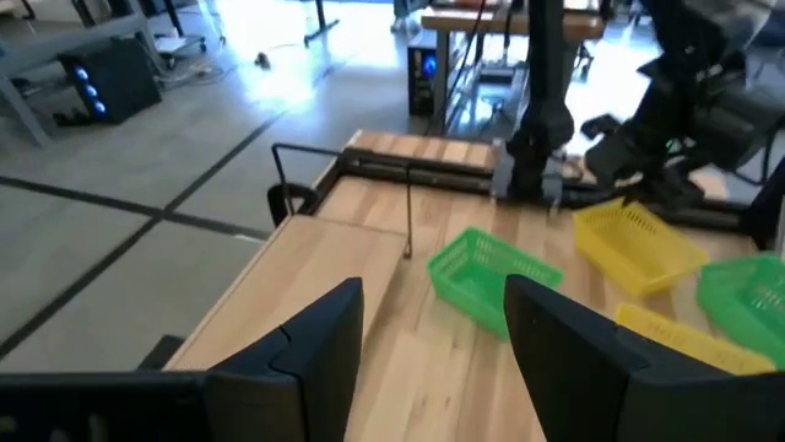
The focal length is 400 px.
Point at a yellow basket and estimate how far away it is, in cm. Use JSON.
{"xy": [644, 255], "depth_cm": 61.7}
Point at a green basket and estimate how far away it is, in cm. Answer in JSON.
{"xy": [472, 264], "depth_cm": 61.5}
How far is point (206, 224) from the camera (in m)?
2.08
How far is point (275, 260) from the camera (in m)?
0.58
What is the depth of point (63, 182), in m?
2.43
